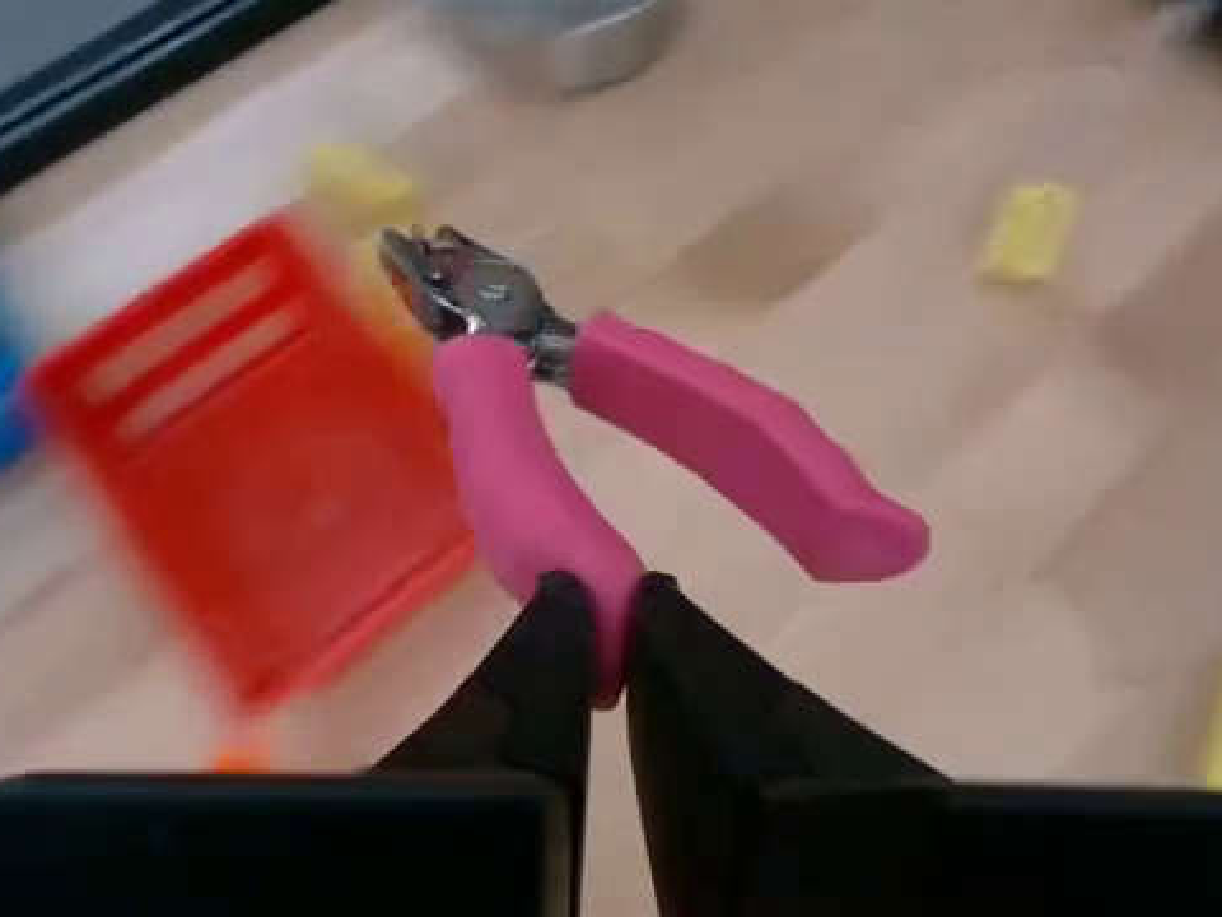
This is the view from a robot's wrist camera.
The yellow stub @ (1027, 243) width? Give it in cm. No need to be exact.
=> 3
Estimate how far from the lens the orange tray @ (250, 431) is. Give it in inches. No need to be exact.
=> 13
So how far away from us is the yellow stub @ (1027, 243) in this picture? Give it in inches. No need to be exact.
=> 14
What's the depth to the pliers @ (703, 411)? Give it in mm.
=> 142
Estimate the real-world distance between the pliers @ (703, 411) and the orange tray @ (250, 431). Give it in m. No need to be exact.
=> 0.24
